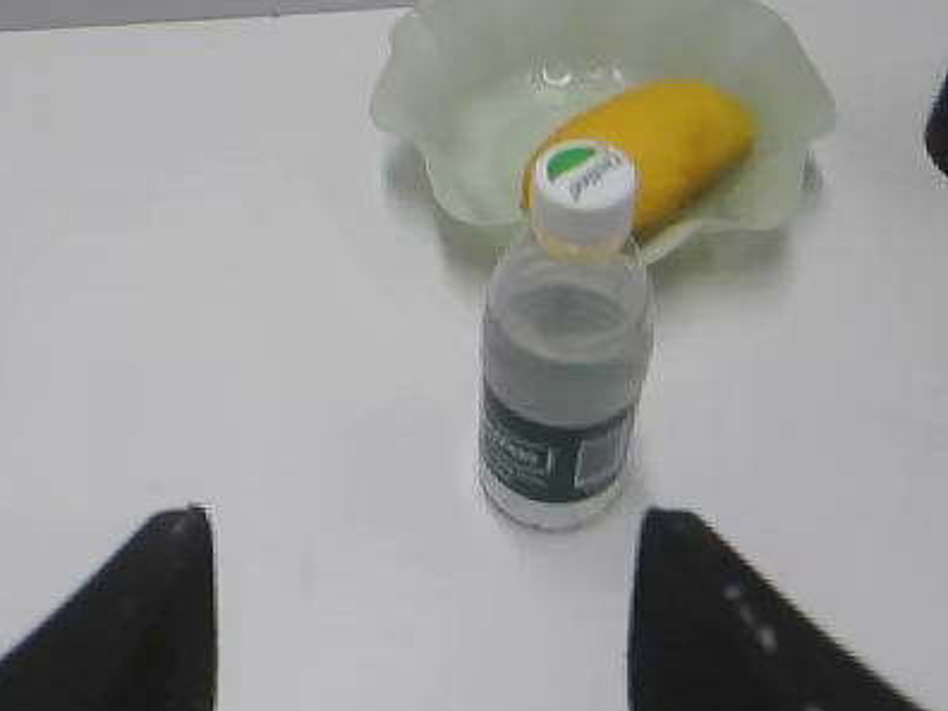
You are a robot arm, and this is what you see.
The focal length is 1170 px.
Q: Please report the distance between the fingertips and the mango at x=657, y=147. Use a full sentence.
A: The straight-line distance between the gripper tips and the mango at x=657, y=147 is 43.9 centimetres.
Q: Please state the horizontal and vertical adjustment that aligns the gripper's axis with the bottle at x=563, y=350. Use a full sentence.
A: The alignment correction needed for the bottle at x=563, y=350 in gripper coordinates is 5.0 centimetres right and 8.0 centimetres down.
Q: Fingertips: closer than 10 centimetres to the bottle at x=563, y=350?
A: No
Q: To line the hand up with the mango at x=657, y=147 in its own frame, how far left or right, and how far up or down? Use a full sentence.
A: Aligning the claw with the mango at x=657, y=147 in the gripper's own frame takes 11.3 centimetres right and 5.9 centimetres down.
